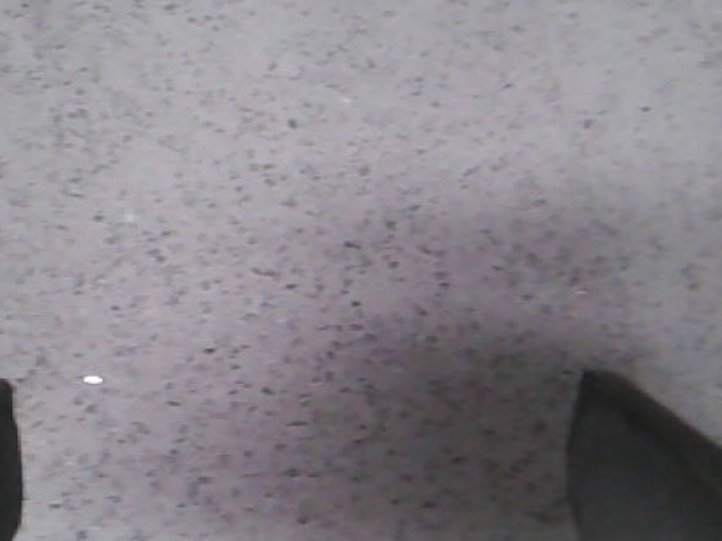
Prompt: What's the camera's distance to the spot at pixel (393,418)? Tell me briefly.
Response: 25.4 cm or so.

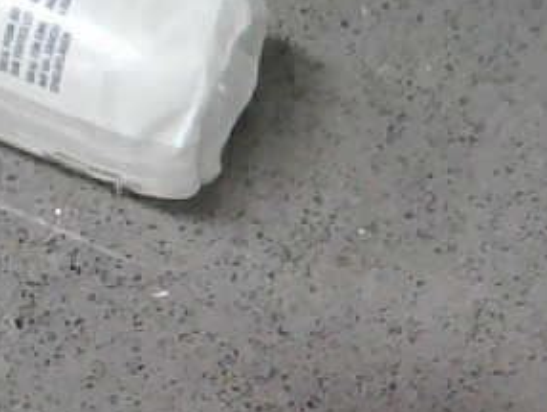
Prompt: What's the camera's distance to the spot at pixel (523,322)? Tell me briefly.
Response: 31.0 cm or so.

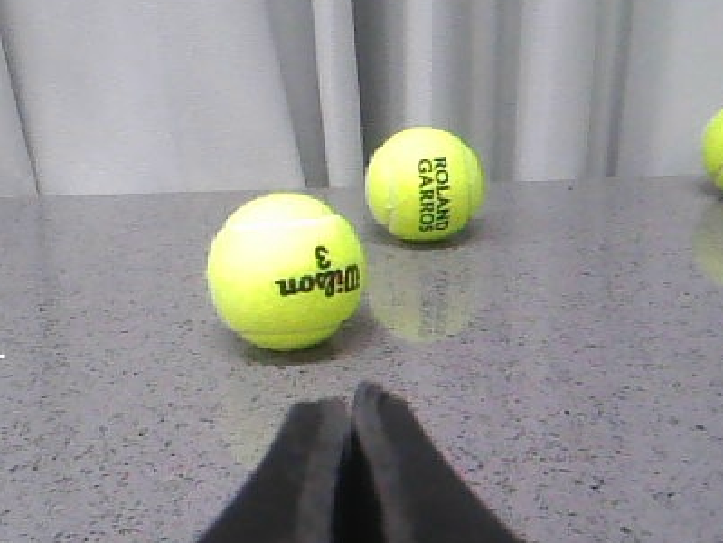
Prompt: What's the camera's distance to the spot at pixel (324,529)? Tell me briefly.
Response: 8.6 cm or so.

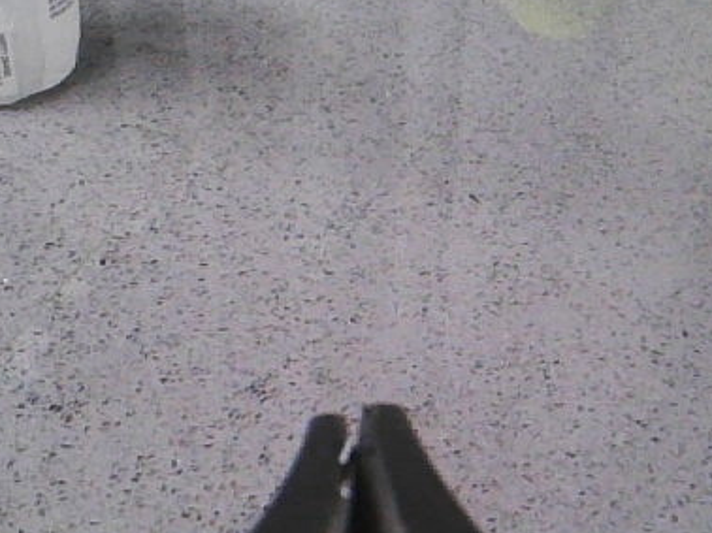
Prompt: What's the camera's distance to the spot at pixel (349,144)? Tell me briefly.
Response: 40.7 cm or so.

